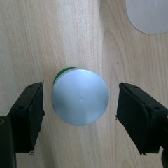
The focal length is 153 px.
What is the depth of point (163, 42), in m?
0.16
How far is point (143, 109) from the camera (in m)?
0.07
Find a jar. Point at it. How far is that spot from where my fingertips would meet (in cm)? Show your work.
Where the fingertips would meet: at (79, 92), depth ~ 11.2 cm
Jar: at (80, 101), depth ~ 8.8 cm
Forward = object depth - fingertip depth = 8.8 - 11.2 = -2.4 cm
Right of the fingertips ~ -0.1 cm
Down from the fingertips ~ 0.4 cm
Distance = sqrt(forward**2 + right**2 + down**2) = sqrt((-2.4)**2 + (-0.1)**2 + 0.4**2) = 2.4 cm
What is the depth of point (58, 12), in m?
0.15
